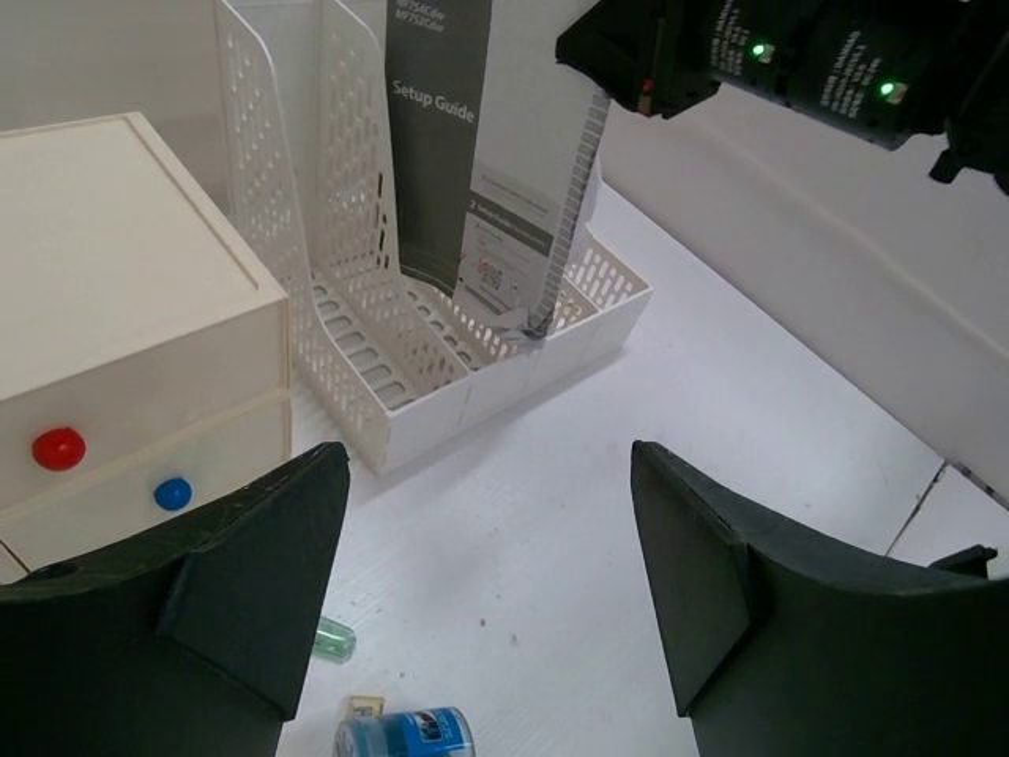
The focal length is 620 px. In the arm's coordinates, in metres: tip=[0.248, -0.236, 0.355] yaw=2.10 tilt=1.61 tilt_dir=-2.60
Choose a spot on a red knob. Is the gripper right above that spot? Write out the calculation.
Red knob: at (57, 450)
Going straight down, the gripper lands at: (380, 725)
Offset right in the image ≈ -0.160 m
Offset up in the image ≈ 0.068 m
Image right, in the arm's axes = (cos(yaw), sin(yaw)) = (cos(2.10), sin(2.10)) = (-0.505, 0.863)
Image up, in the arm's axes = (-sin(yaw), cos(yaw)) = (-0.863, -0.505)
Move = offset right × image right + offset up × image up = -0.160 × (-0.505, 0.863) + 0.068 × (-0.863, -0.505) = (0.022, -0.172) m
New position = tip + move = (0.248, -0.236) + (0.022, -0.172) = (0.270, -0.408) m
Length of the move = √(0.022² + (-0.172)²) = 0.173 m
Lined up (within 0.02 m)? 0.173 ≥ 0.02, so no
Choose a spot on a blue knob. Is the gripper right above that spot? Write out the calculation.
Blue knob: at (174, 495)
Going straight down, the gripper lands at: (380, 725)
Offset right in the image ≈ -0.134 m
Offset up in the image ≈ 0.097 m
Image right, in the arm's axes = (cos(yaw), sin(yaw)) = (cos(2.10), sin(2.10)) = (-0.505, 0.863)
Image up, in the arm's axes = (-sin(yaw), cos(yaw)) = (-0.863, -0.505)
Move = offset right × image right + offset up × image up = -0.134 × (-0.505, 0.863) + 0.097 × (-0.863, -0.505) = (-0.016, -0.165) m
New position = tip + move = (0.248, -0.236) + (-0.016, -0.165) = (0.232, -0.401) m
Length of the move = √((-0.016)² + (-0.165)²) = 0.166 m
Lined up (within 0.02 m)? 0.166 ≥ 0.02, so no
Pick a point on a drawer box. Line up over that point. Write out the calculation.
Drawer box: at (145, 316)
Going straight down, the gripper lands at: (380, 725)
Offset right in the image ≈ -0.137 m
Offset up in the image ≈ 0.121 m
Image right, in the arm's axes = (cos(yaw), sin(yaw)) = (cos(2.10), sin(2.10)) = (-0.505, 0.863)
Image up, in the arm's axes = (-sin(yaw), cos(yaw)) = (-0.863, -0.505)
Move = offset right × image right + offset up × image up = -0.137 × (-0.505, 0.863) + 0.121 × (-0.863, -0.505) = (-0.035, -0.179) m
New position = tip + move = (0.248, -0.236) + (-0.035, -0.179) = (0.213, -0.415) m
Length of the move = √((-0.035)² + (-0.179)²) = 0.182 m
Lined up already (within 0.02 m)? 0.182 ≥ 0.02, so no
